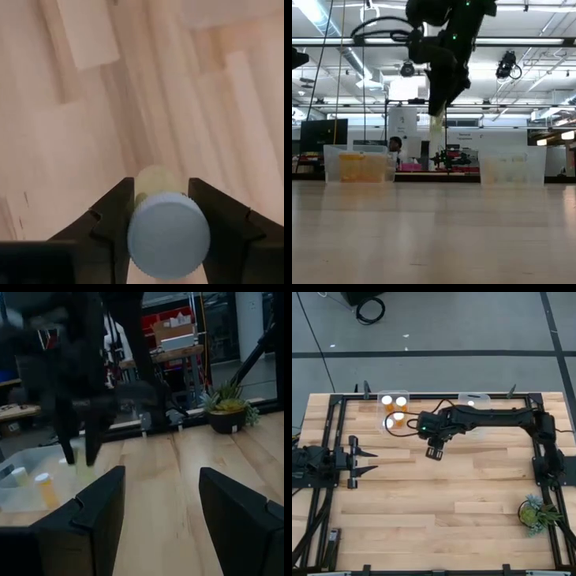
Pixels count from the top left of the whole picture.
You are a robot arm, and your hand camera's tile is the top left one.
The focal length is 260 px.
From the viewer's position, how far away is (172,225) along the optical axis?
7.6cm

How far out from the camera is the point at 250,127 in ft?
0.811

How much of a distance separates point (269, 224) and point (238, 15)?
9.52 inches

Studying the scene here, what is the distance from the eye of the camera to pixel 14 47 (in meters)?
0.228

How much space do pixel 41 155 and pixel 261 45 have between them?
0.235m

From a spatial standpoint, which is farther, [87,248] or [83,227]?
[83,227]

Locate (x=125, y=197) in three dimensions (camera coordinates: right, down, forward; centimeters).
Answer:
(-0.5, 1.8, 8.3)

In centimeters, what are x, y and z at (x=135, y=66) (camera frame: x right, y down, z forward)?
(-0.6, -7.0, 23.8)

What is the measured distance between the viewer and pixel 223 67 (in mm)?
246

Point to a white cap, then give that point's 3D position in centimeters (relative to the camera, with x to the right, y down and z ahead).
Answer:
(167, 230), at (0.8, 2.7, 7.6)

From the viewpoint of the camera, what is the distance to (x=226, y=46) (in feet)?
0.808

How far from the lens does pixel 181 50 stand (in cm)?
24.2

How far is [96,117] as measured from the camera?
23.4cm

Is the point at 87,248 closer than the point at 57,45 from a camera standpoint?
Yes

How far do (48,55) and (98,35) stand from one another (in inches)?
1.93

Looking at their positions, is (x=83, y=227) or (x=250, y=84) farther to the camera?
(x=250, y=84)

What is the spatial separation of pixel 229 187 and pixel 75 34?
0.668 ft

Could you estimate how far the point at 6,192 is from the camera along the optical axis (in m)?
0.225
